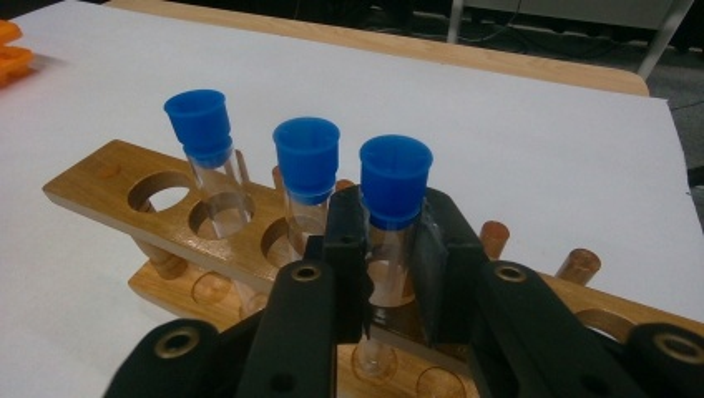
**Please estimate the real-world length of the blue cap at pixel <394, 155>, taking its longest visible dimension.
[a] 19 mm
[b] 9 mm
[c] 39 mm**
a

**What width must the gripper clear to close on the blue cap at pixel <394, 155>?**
12 mm

